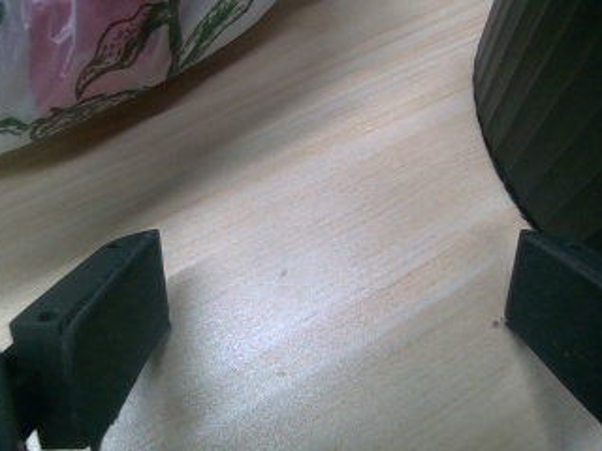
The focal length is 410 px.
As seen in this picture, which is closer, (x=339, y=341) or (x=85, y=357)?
(x=85, y=357)

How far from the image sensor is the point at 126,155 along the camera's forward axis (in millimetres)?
124

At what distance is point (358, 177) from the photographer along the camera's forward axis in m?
0.122

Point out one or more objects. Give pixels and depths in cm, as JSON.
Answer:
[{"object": "bin wall", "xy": [591, 113], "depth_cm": 8.4}]

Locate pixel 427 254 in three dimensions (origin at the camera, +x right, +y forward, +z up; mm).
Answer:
(34, 110, -8)

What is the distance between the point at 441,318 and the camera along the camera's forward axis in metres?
0.102

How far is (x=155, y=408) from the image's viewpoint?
92mm

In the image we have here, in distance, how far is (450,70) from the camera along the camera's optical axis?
0.470ft

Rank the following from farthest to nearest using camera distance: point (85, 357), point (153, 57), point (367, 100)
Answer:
point (367, 100), point (153, 57), point (85, 357)

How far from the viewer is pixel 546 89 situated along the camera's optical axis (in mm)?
95

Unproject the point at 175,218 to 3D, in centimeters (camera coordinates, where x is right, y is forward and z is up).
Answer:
(-3.5, 11.4, 0.2)

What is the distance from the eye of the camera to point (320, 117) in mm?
132

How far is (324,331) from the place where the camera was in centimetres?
10.1

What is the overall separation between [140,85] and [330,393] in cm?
8.6

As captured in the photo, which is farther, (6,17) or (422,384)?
(422,384)

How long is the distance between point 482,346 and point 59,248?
0.113 metres

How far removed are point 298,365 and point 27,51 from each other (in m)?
0.085

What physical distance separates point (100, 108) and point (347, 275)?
2.96 inches
